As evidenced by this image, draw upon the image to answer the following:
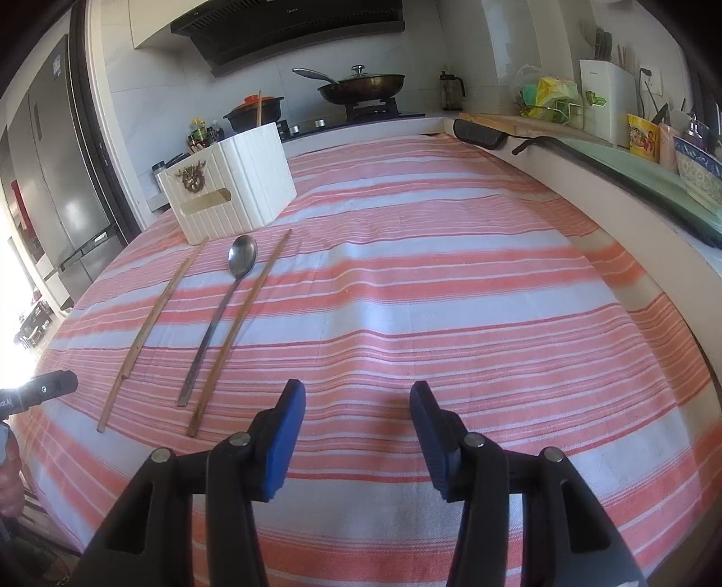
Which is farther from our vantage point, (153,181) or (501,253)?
(153,181)

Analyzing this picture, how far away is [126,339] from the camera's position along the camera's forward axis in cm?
21.5

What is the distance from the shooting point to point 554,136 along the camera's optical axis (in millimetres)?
259

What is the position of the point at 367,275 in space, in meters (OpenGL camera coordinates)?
(0.008, 0.027, -0.202)

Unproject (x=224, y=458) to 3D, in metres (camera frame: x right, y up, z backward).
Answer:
(-0.038, -0.042, -0.065)

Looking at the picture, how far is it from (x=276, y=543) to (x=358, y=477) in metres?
0.047

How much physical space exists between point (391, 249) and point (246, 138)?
222mm

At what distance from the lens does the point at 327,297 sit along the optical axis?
19.6 cm

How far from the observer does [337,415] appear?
12.5cm

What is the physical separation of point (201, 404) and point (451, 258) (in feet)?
0.666

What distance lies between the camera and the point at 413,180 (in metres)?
0.343

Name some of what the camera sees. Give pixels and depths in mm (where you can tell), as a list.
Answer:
- cutting board [519, 122]
- knife block [607, 104]
- single chopstick [240, 318]: 199 mm
- fridge [58, 189]
- pan [361, 84]: 680 mm

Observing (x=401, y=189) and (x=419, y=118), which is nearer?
(x=401, y=189)

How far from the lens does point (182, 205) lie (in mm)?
308

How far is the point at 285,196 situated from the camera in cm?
36.0

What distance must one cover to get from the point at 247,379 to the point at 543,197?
358 mm

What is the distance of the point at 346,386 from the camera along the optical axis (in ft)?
0.448

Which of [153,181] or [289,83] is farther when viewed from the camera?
[289,83]
